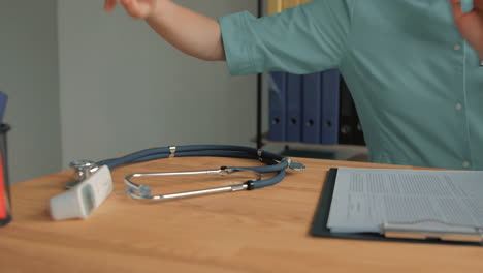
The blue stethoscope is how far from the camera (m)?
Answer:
Roughly 1.067 metres from the viewpoint.
